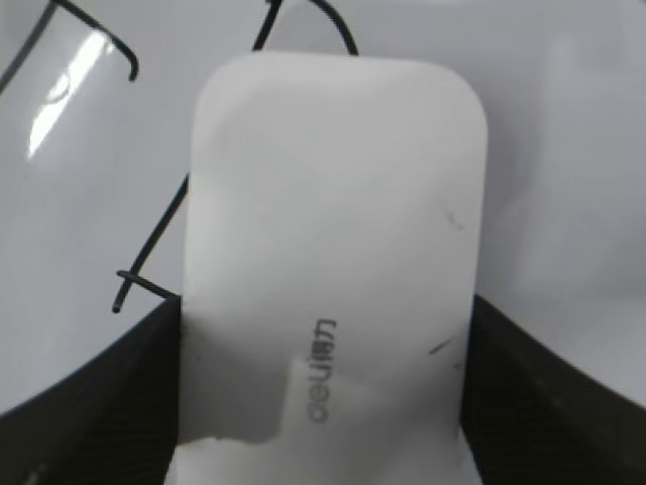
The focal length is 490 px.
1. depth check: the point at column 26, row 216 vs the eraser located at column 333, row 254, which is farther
the point at column 26, row 216
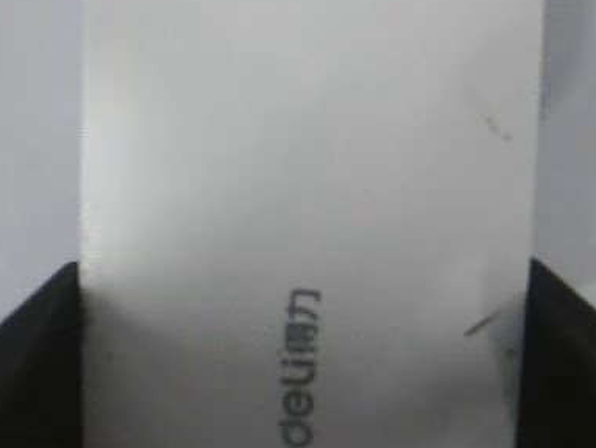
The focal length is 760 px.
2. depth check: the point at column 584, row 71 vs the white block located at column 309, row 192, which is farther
the point at column 584, row 71
